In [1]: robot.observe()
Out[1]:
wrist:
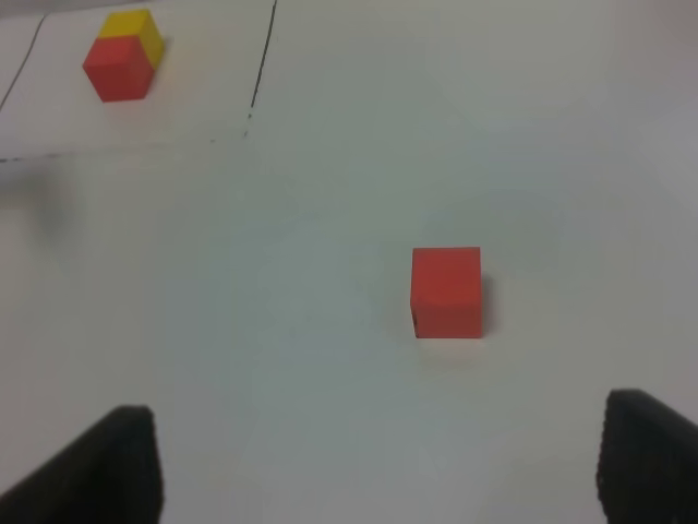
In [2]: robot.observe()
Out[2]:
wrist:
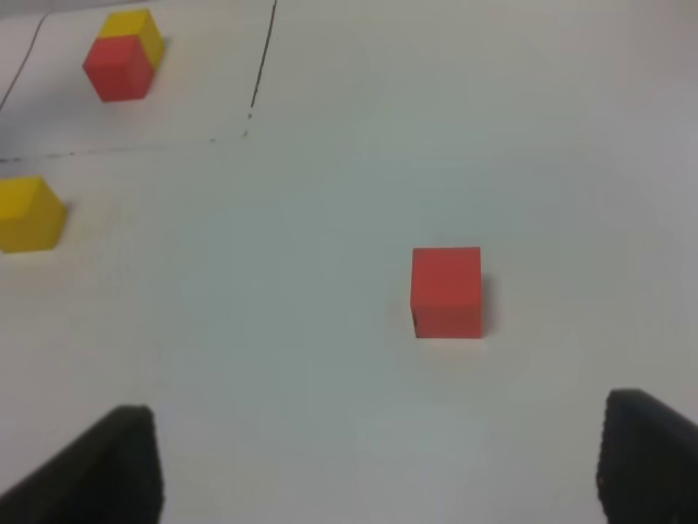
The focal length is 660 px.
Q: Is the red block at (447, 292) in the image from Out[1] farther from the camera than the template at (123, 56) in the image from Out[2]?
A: no
